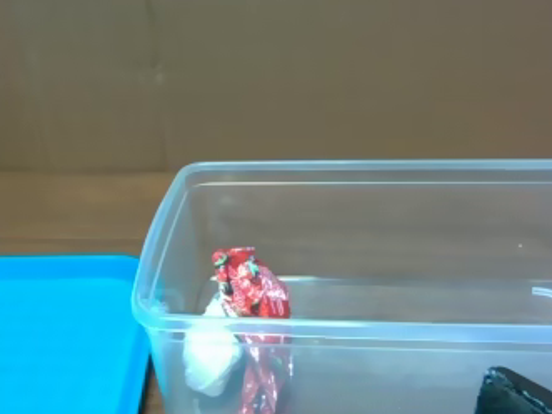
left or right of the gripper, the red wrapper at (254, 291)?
To grasp the red wrapper at (254, 291), the jaws have to slide right.
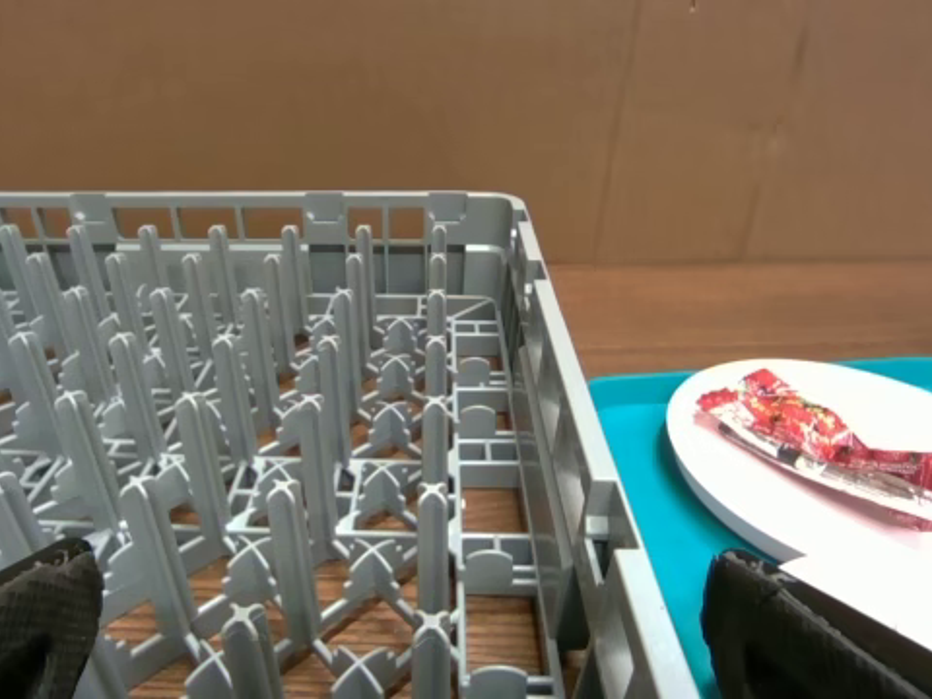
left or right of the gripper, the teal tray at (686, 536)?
To grasp the teal tray at (686, 536), the jaws have to slide right.
